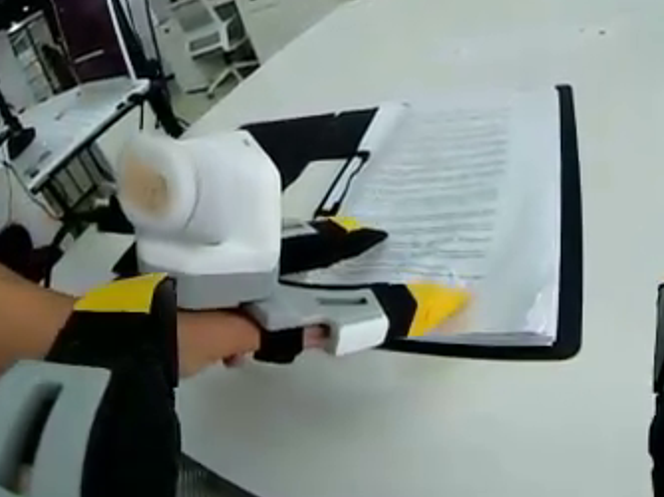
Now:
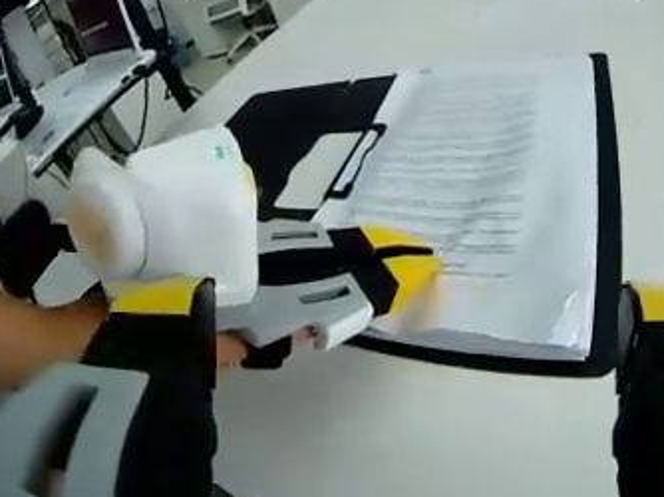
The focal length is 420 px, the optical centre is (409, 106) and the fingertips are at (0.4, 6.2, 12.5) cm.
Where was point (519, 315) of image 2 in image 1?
[496, 309]
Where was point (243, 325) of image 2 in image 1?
[256, 298]
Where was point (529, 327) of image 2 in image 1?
[505, 318]
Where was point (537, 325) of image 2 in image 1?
[512, 316]
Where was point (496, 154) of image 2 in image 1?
[471, 174]
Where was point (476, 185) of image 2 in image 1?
[453, 202]
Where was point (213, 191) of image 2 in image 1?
[251, 168]
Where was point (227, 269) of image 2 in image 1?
[257, 239]
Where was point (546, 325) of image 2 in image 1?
[519, 316]
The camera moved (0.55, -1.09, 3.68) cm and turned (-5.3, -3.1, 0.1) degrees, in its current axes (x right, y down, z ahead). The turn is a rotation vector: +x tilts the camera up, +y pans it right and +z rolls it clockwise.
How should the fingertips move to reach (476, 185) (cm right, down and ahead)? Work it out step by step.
Match in image 1: (453, 202)
Lens distortion: small
Without the rotation = (453, 202) rotated by (5.3, 3.1, -0.1) degrees = (475, 162)
Parallax in y = 162 − 185 = -23 px
Pixels from centre = 162 − 106 = 56 px
Depth = (focal length × move down − pixels from centre × move ahead) ÷ parallax = (420 × (-1.09) − 56 × 3.68) ÷ (-23) = (-457.8 − 206.08) ÷ (-23) = -663.88 ÷ (-23) = 28.9 cm
Right of the camera ≈ 4.7 cm
Down from the camera ≈ 5.6 cm
Offset = (right, down, depth) − fingertips = (4.7, 5.6, 28.9) − (0.4, 6.2, 12.5) = (4.3, -0.6, 16.4) cm
Between the fingers? no
